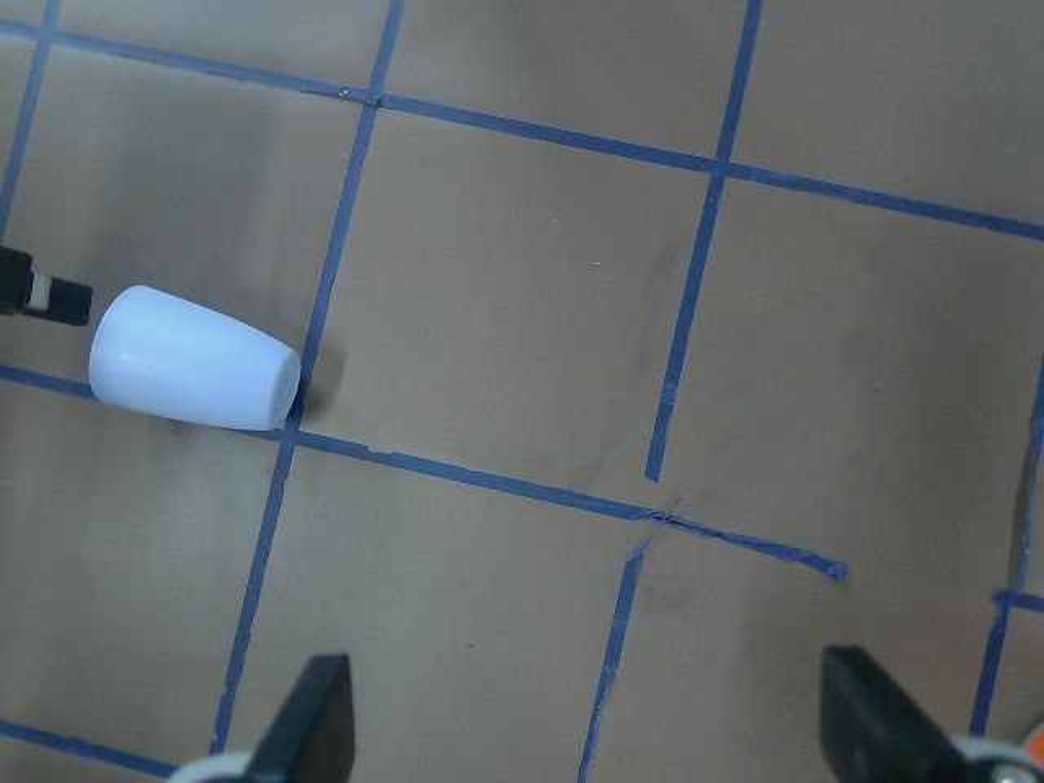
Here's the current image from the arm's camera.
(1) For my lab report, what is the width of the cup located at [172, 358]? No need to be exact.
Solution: 7 centimeters.
